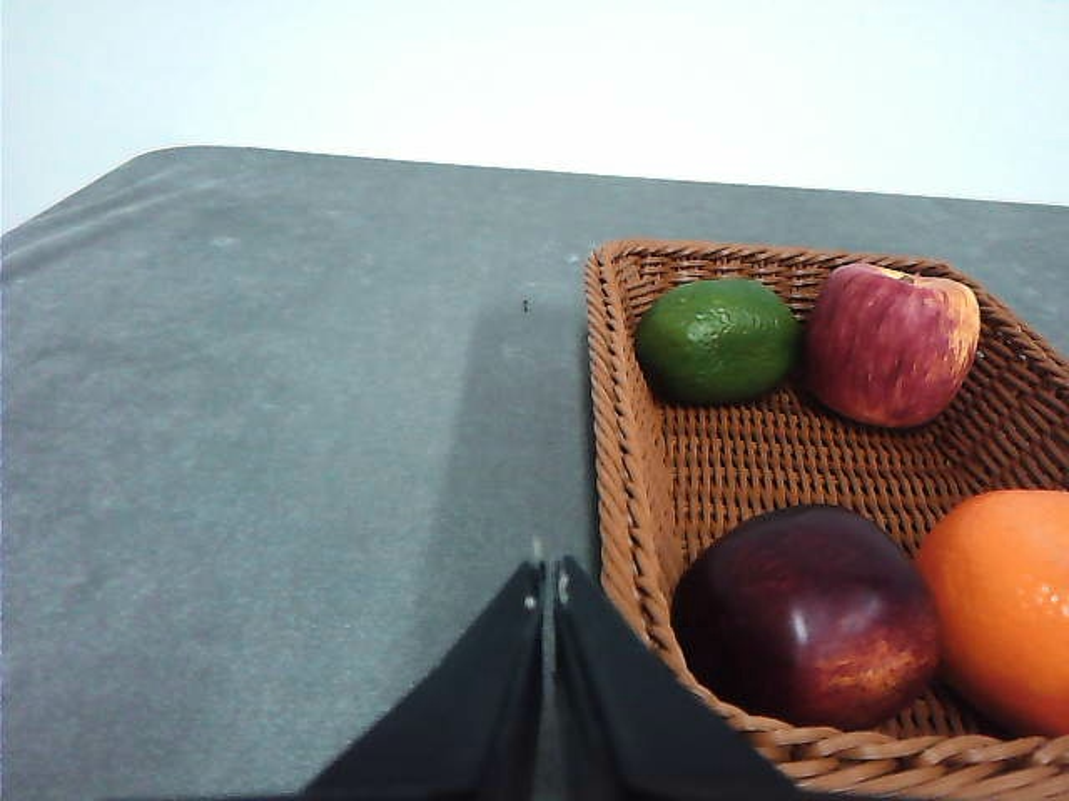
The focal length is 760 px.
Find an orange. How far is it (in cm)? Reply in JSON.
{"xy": [1006, 606], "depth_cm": 20.3}
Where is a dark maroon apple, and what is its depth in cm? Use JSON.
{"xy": [805, 613], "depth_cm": 19.0}
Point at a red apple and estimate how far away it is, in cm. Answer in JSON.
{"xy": [889, 342], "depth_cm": 32.0}
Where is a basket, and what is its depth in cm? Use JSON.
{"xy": [622, 503], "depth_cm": 22.3}
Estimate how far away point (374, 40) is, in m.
0.662
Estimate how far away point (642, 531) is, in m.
0.214
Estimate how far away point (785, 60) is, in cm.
67.2
